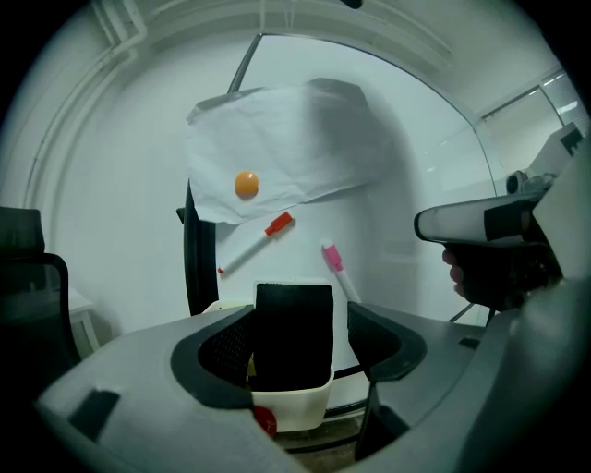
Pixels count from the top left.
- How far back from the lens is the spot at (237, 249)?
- 0.161 m
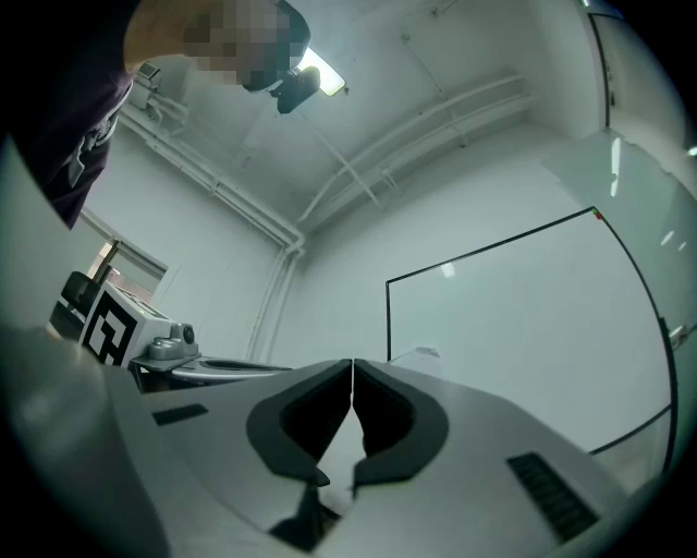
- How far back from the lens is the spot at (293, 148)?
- 1.829 m
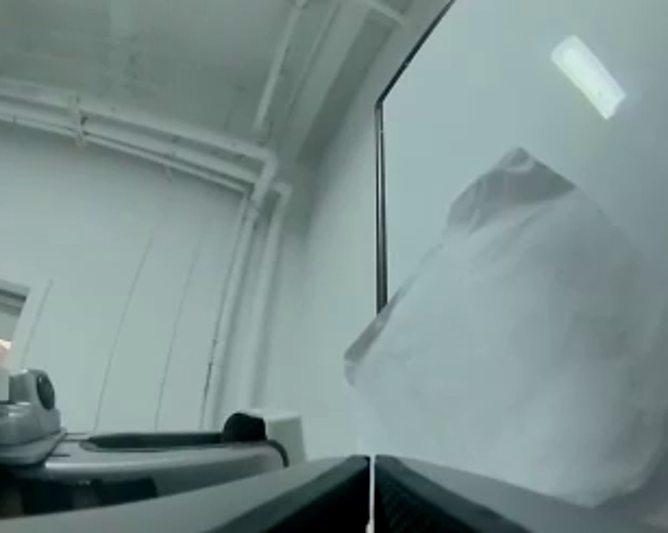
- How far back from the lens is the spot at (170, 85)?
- 2.449 m
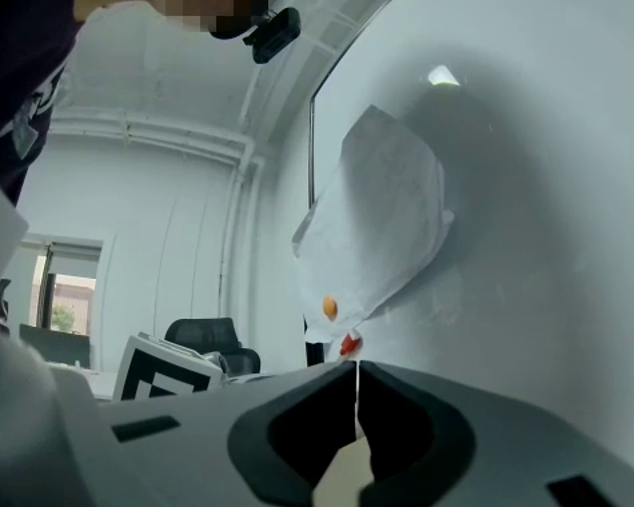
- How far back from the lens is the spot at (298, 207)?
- 1.471 m
